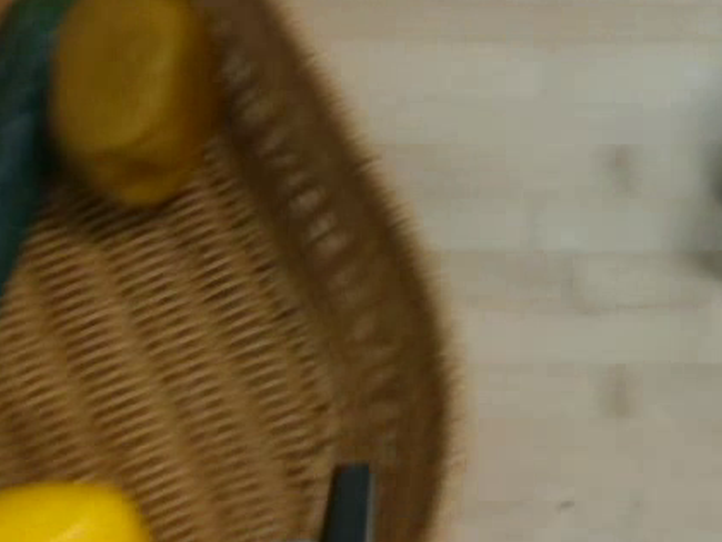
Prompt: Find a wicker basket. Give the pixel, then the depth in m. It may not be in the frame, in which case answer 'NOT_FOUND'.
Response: (287,378), 0.415 metres

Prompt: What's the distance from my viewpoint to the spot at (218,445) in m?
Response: 0.408

